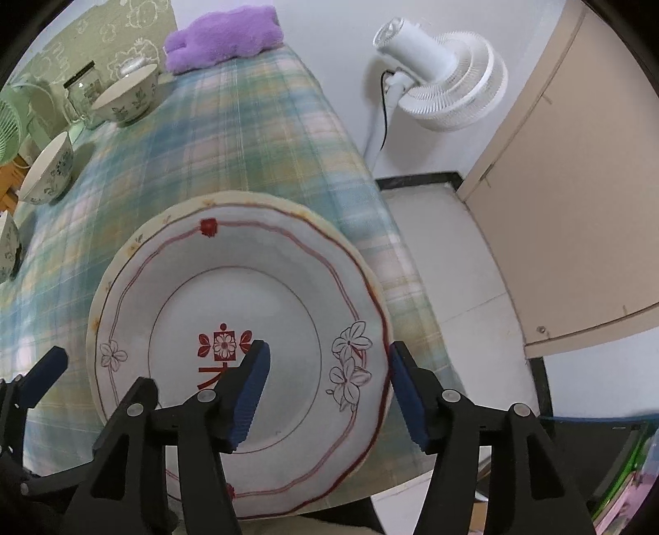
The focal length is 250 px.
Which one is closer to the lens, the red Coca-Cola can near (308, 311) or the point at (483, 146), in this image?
This image doesn't seem to have a red Coca-Cola can in it.

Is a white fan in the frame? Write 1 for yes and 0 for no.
1

